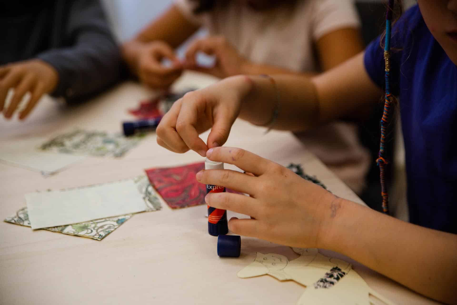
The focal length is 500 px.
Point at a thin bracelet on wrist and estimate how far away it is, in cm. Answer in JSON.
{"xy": [275, 105], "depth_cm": 64.1}
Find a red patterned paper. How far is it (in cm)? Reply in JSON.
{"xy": [178, 185], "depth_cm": 58.4}
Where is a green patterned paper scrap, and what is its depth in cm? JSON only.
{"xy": [96, 224], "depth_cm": 52.0}
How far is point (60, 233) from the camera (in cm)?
51.0
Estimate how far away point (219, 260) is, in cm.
47.0
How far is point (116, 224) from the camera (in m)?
0.520
